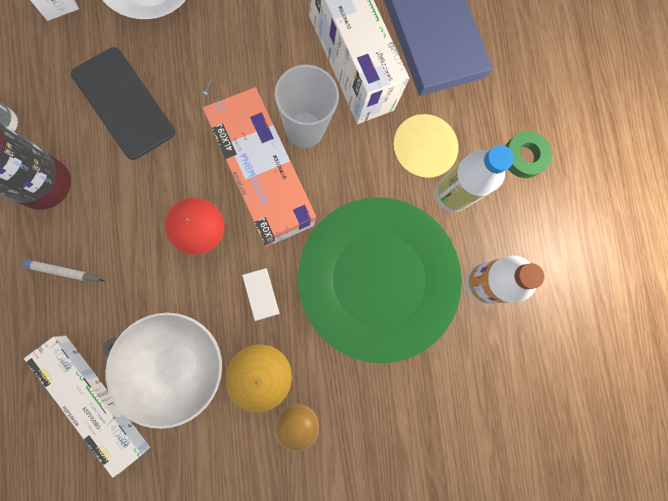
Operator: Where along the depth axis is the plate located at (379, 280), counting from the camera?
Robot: approximately 0.646 m
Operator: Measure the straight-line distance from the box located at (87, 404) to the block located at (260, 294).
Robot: approximately 0.249 m
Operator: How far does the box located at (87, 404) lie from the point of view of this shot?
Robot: approximately 0.559 m
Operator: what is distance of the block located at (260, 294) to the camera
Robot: approximately 0.602 m
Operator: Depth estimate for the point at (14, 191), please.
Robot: approximately 0.541 m
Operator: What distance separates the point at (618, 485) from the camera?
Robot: approximately 0.640 m
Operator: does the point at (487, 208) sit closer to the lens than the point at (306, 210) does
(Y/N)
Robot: N
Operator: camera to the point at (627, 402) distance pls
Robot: approximately 0.658 m
